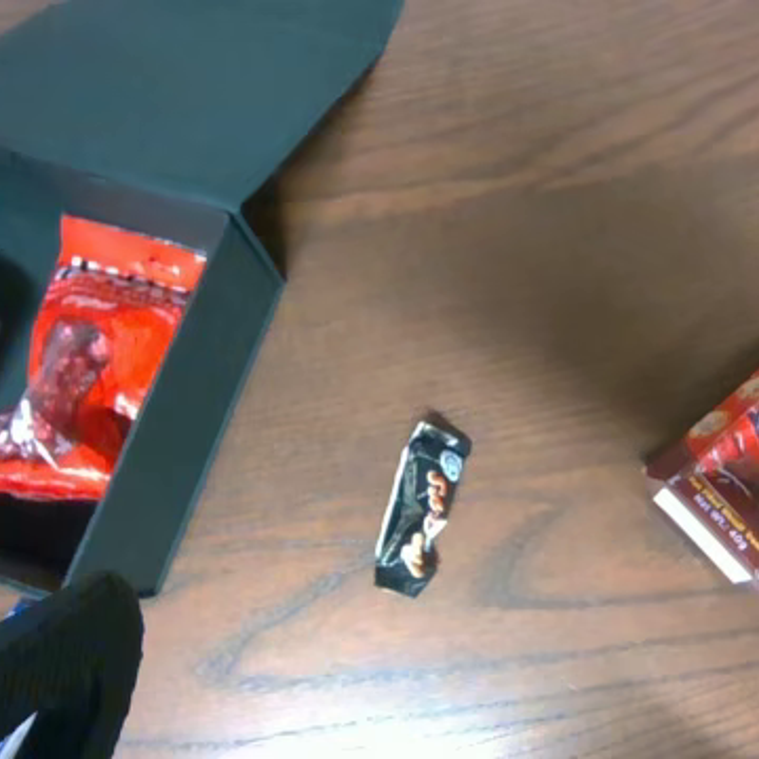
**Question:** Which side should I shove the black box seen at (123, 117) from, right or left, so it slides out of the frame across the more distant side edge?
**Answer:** left

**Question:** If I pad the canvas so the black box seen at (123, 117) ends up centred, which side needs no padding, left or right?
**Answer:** right

